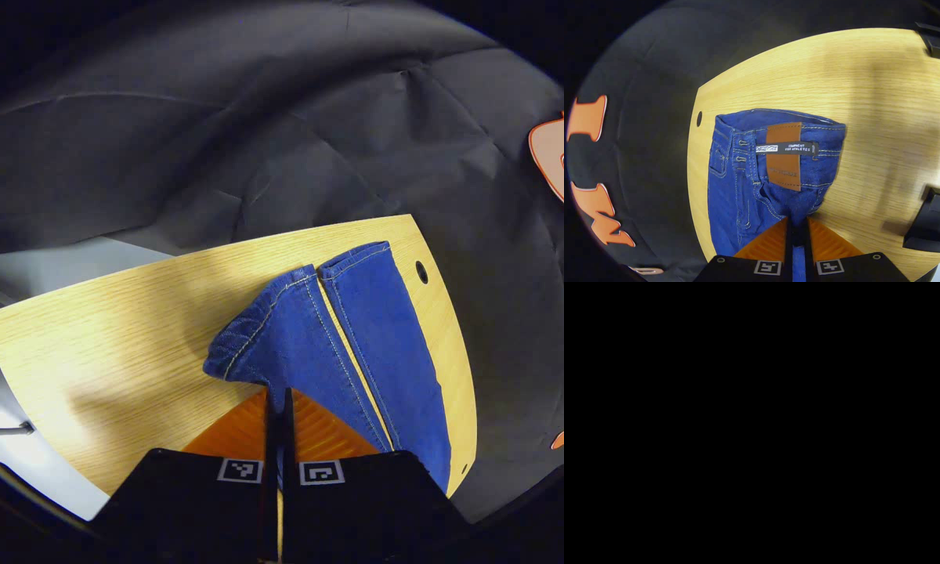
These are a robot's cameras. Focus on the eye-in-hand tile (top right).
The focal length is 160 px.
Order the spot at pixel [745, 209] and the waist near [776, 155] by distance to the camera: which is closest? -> The waist near [776, 155].
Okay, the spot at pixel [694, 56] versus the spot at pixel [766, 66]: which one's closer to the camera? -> The spot at pixel [766, 66].
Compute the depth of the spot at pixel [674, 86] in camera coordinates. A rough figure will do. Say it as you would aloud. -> Fifty-four centimetres.
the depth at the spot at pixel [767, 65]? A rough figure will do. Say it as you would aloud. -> Twenty-three centimetres.
